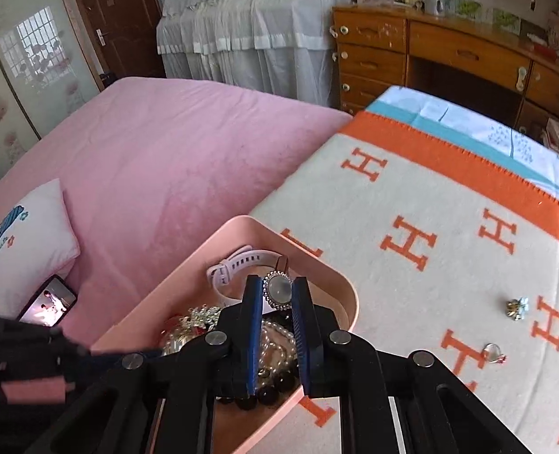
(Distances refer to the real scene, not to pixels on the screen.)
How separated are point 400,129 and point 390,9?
35.88 inches

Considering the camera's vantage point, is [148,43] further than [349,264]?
Yes

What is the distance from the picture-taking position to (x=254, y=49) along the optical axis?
3.997 feet

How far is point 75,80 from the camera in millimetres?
1622

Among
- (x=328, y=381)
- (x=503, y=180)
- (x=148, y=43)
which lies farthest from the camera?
(x=148, y=43)

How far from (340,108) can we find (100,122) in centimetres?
119.0

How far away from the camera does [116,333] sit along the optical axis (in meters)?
0.173

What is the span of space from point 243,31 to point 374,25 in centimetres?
69.9

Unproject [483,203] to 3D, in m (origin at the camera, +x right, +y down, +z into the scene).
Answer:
(0.228, -0.024, 0.239)

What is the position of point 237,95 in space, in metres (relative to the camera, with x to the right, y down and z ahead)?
(-0.131, -0.414, 0.773)

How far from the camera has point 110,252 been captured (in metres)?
0.462

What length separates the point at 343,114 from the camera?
61.1 cm

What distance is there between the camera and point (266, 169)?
52.6 centimetres

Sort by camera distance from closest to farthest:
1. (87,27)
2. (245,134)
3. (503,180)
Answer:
(503,180) → (245,134) → (87,27)

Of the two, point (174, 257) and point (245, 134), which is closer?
point (174, 257)

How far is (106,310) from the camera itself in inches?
15.11

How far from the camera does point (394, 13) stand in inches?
28.95

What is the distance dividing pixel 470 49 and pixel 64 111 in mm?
2839

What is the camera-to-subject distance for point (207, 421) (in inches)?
2.06

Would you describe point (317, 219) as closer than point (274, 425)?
No

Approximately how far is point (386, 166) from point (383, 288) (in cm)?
15.4

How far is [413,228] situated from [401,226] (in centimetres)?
1.3

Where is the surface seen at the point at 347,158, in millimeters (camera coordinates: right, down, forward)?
(84, -83, 316)
